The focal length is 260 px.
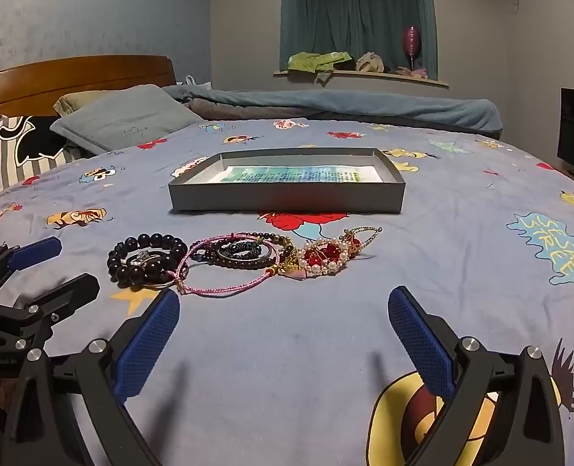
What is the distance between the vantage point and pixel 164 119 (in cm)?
99.5

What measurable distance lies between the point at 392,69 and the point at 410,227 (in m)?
2.740

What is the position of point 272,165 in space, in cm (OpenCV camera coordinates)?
(-2.6, -12.4, 46.5)

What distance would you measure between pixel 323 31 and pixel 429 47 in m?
1.211

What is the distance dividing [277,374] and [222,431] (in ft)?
0.138

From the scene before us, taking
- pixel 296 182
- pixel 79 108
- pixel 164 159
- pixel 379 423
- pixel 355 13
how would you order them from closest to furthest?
pixel 379 423 → pixel 296 182 → pixel 164 159 → pixel 79 108 → pixel 355 13

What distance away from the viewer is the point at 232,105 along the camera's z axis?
47.77 inches

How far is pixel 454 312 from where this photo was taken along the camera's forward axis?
0.463ft

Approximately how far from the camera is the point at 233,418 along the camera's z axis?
0.098m

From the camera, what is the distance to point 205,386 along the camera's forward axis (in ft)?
0.373

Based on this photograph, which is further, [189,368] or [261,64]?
[261,64]

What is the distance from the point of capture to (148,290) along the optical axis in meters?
0.182

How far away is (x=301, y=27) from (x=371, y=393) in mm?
2874

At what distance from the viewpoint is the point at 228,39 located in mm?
1981

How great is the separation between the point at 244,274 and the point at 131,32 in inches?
76.62

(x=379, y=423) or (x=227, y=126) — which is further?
(x=227, y=126)

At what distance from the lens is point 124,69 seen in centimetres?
113.0

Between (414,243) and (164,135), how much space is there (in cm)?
100.2

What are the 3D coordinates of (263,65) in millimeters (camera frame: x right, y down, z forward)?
(-210, -1565, 2078)

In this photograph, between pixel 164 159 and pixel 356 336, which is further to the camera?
pixel 164 159

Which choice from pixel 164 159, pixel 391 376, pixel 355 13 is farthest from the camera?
pixel 355 13

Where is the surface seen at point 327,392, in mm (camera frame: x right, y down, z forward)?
(20, 78, 109)

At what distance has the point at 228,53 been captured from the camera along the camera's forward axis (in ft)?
6.766
